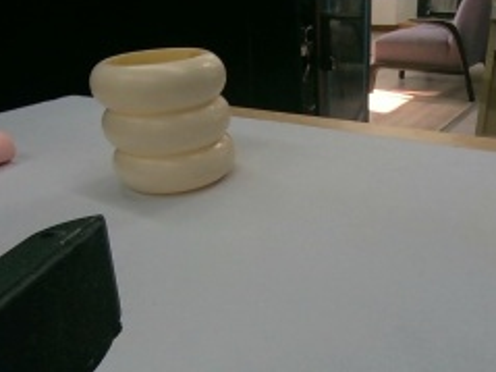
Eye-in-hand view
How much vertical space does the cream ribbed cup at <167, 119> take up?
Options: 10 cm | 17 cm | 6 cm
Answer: 10 cm
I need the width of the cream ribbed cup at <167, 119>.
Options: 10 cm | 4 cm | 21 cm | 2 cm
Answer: 10 cm
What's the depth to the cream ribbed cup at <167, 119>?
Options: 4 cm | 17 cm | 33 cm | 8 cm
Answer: 33 cm
